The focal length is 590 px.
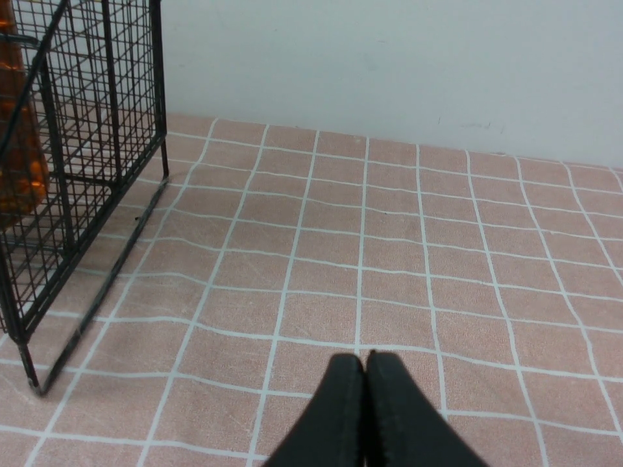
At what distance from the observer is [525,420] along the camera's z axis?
0.315 m

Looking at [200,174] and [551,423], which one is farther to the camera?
[200,174]

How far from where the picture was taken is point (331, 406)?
0.300ft

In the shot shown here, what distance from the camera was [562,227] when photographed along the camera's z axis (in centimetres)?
48.4

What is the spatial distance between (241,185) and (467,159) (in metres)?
0.229

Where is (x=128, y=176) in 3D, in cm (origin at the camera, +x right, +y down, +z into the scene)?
(-12.6, -3.9, 41.7)

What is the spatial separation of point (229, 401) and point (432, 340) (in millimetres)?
130

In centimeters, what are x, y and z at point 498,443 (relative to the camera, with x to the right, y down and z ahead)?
(9.8, 11.0, 30.1)

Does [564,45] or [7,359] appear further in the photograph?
[564,45]

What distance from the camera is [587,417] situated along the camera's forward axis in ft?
1.052

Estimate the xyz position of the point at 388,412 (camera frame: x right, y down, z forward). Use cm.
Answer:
(1.2, 2.7, 8.9)

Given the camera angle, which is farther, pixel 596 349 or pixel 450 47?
pixel 450 47

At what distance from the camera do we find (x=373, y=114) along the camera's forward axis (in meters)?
0.584

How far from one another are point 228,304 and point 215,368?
0.174 ft

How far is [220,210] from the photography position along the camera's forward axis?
457 mm

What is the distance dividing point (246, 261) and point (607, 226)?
312 millimetres

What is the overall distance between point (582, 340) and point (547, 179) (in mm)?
224

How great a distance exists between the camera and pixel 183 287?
1.244 ft

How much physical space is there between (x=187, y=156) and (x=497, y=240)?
27.2cm

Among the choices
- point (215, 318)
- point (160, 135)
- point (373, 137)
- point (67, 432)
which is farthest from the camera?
point (373, 137)

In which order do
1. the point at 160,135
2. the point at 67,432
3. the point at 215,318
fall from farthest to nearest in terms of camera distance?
the point at 160,135
the point at 215,318
the point at 67,432

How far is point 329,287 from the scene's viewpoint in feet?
1.288

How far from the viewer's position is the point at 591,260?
449 mm
